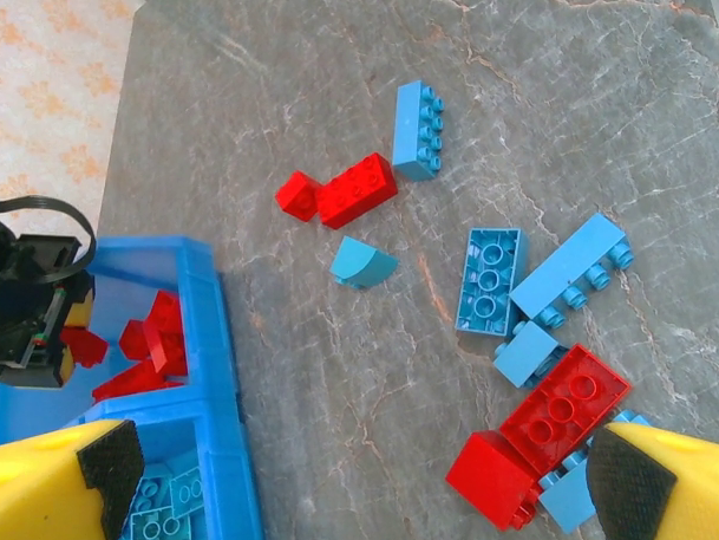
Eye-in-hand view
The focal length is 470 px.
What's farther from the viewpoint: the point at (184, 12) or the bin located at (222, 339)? the point at (184, 12)
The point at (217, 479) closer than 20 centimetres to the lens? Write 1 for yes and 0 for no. 0
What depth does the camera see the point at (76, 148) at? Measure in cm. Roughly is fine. 66 centimetres
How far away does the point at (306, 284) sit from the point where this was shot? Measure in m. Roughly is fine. 0.39 metres
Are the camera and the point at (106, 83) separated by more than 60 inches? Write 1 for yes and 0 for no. 0
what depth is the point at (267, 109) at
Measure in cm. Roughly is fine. 48 centimetres
